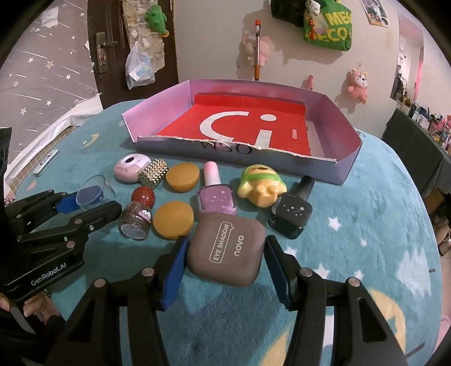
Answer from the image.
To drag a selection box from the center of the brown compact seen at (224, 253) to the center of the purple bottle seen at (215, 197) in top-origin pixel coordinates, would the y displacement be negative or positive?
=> negative
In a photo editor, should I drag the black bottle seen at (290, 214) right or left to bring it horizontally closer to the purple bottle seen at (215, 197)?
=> left
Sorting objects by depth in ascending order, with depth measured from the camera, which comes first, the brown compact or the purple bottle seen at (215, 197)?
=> the brown compact
